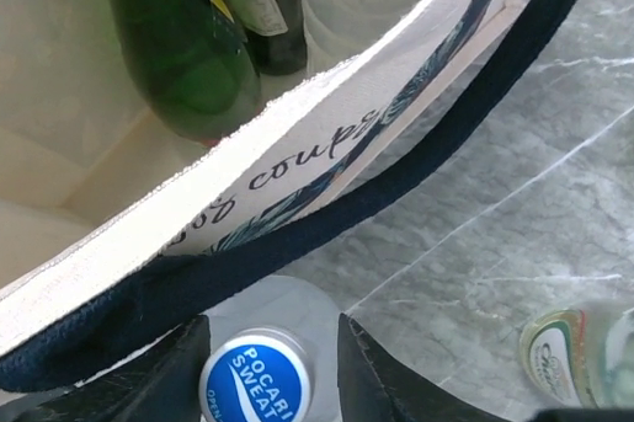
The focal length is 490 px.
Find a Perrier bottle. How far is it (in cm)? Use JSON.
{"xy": [187, 58], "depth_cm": 22.6}
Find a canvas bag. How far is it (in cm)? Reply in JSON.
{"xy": [17, 320], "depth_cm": 9.3}
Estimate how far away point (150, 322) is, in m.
0.117
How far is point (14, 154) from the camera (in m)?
0.263
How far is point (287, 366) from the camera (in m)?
0.124
